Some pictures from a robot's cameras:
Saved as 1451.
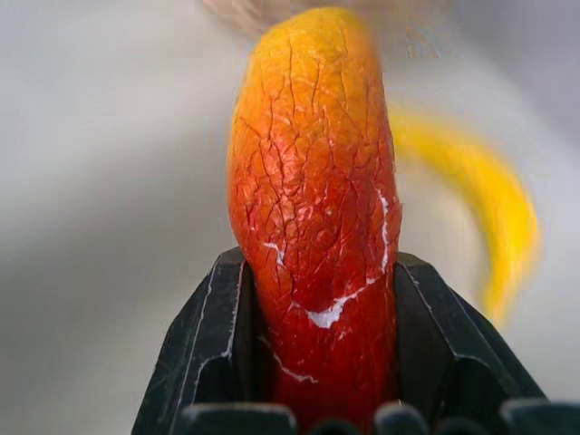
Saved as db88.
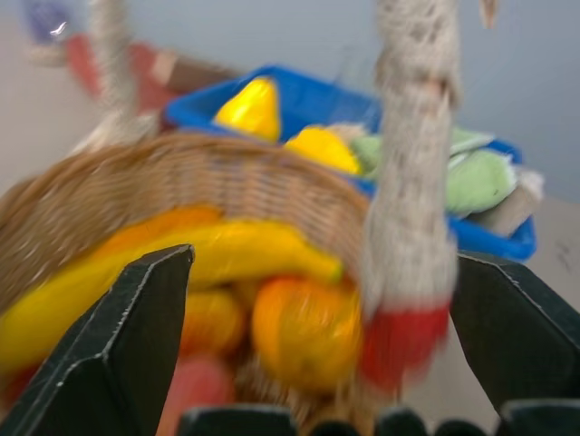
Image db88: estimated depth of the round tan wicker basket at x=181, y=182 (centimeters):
23.9
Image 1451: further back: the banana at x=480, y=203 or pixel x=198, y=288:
banana at x=480, y=203
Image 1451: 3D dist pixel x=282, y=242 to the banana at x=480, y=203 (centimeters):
17.2
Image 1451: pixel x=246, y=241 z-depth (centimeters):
7.0
